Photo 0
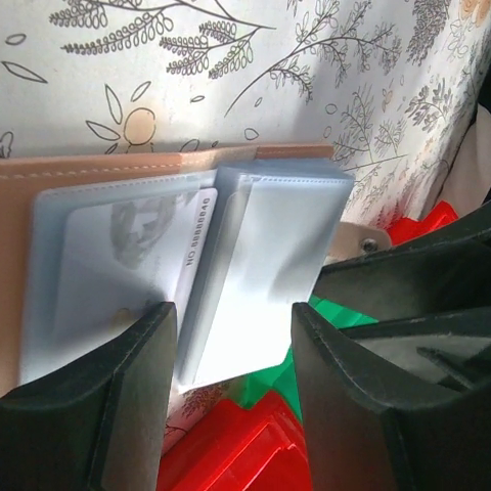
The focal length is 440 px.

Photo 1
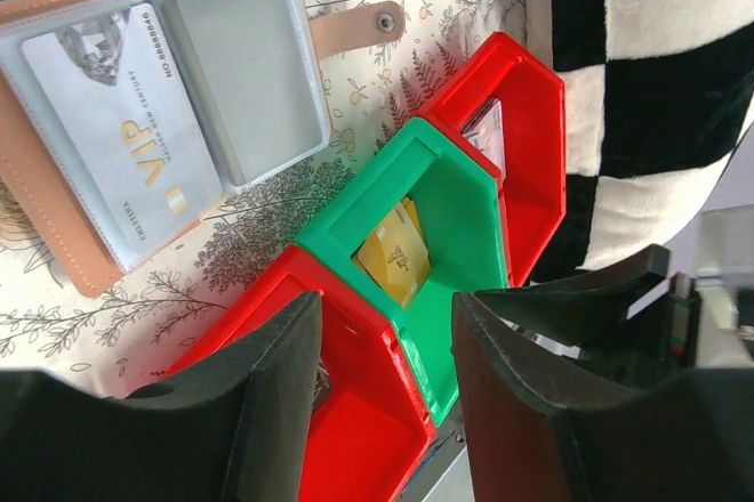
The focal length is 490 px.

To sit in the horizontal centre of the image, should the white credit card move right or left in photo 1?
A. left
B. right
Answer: B.
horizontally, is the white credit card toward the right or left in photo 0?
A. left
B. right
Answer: A.
